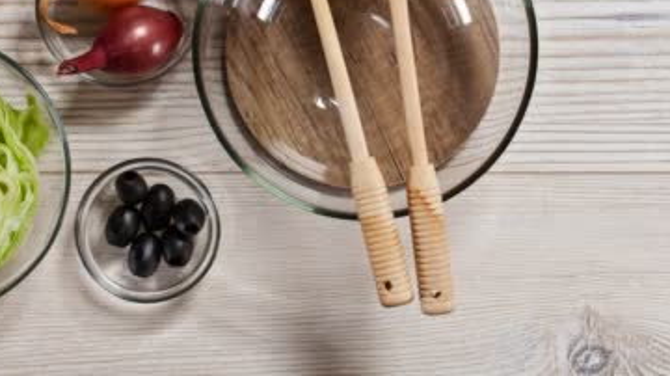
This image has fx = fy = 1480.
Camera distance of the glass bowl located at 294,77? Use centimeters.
86.9 centimeters
